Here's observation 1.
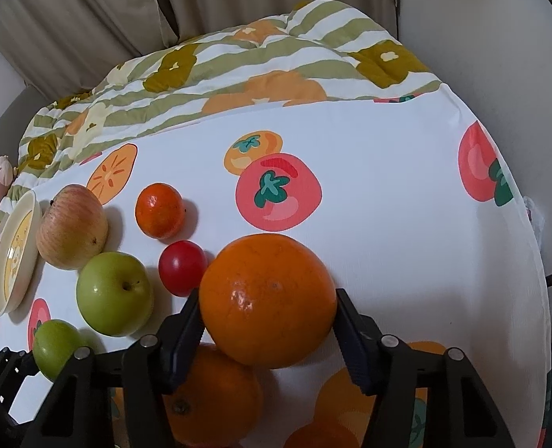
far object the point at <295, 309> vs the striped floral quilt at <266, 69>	striped floral quilt at <266, 69>
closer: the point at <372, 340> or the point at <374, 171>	point at <372, 340>
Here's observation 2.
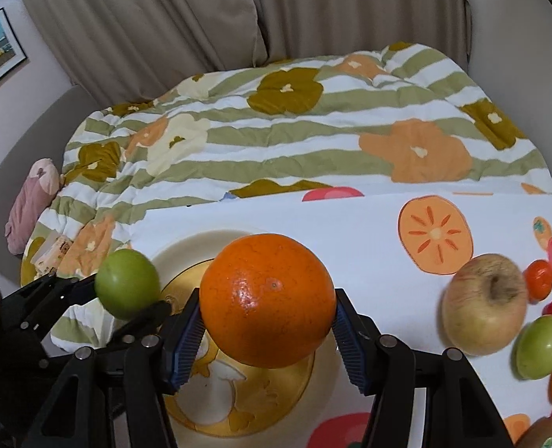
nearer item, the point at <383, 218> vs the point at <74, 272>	point at <383, 218>
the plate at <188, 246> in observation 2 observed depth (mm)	212
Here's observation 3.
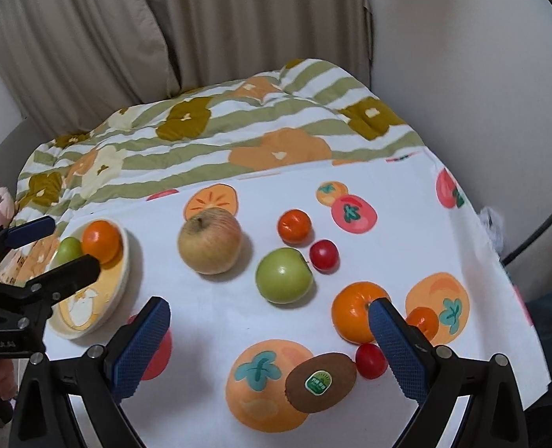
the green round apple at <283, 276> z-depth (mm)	212
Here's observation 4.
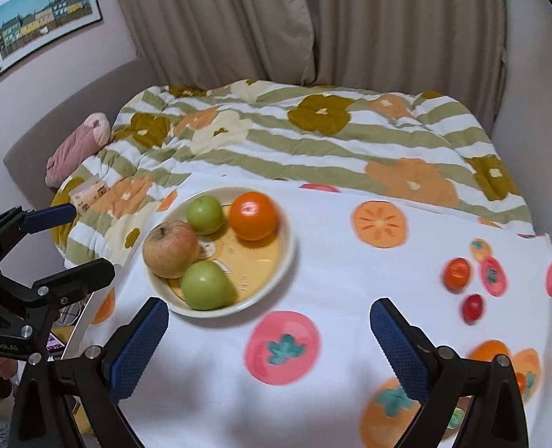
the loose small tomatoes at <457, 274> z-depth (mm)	217
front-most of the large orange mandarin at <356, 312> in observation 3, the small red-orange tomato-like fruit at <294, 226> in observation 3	large orange mandarin
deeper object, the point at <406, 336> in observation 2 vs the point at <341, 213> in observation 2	point at <341, 213> in observation 2
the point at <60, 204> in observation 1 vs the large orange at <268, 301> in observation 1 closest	large orange at <268, 301> in observation 1
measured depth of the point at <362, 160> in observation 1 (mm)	161
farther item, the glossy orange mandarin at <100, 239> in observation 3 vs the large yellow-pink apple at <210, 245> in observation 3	glossy orange mandarin
